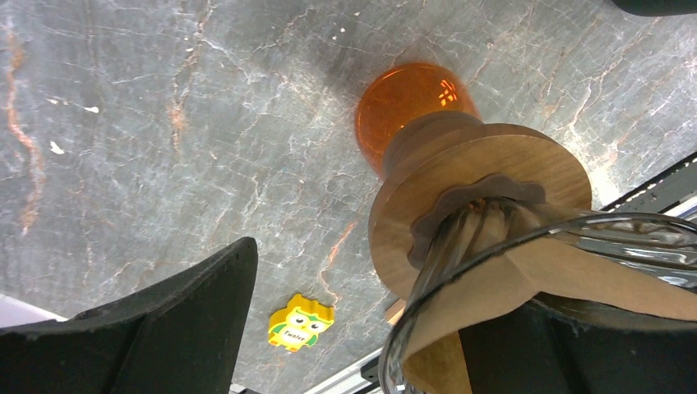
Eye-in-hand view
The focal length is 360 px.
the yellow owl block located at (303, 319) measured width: 2.2 inches
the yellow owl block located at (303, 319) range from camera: 14.7 inches
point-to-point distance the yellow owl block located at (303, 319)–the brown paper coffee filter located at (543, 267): 12.4 inches
